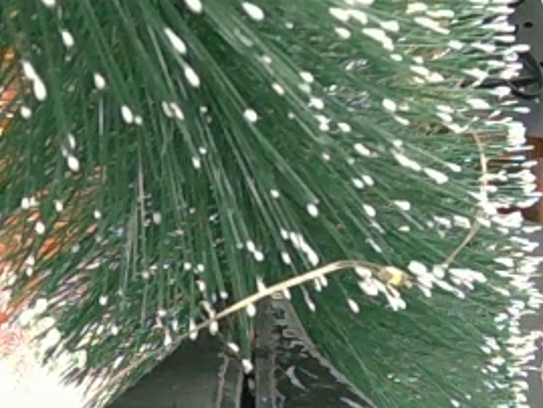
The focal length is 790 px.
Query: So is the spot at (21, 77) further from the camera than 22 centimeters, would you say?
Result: no
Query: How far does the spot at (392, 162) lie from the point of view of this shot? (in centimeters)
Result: 11.3 centimeters.
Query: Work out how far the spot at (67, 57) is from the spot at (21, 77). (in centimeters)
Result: That's roughly 0.6 centimeters.
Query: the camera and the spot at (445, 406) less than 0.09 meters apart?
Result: no
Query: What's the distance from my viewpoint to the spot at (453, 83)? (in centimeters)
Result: It's about 12.0 centimeters away.
